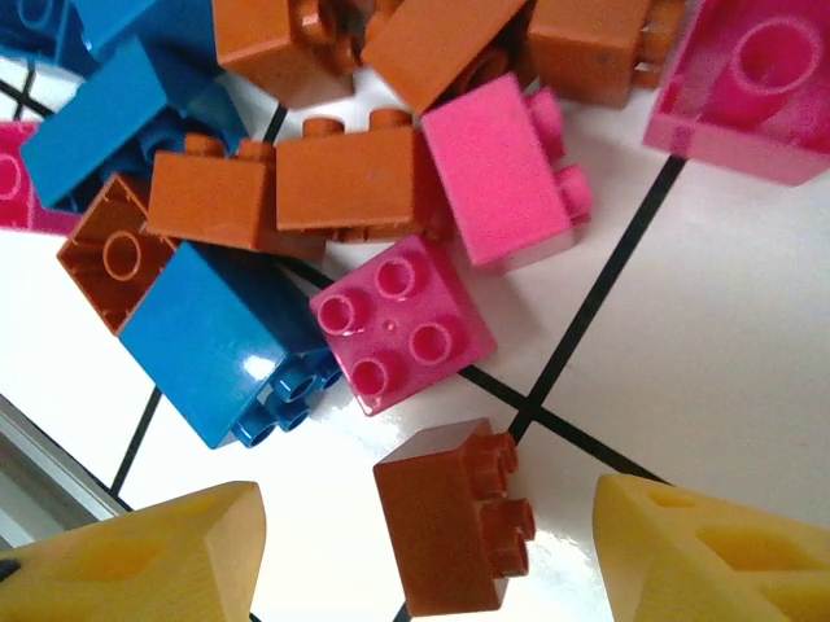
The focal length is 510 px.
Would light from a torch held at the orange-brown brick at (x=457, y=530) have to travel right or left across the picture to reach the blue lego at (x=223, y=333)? Left
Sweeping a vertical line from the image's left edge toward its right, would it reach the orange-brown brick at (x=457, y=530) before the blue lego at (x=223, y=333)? No
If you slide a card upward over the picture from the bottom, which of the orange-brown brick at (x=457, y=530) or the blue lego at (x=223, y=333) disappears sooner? The orange-brown brick
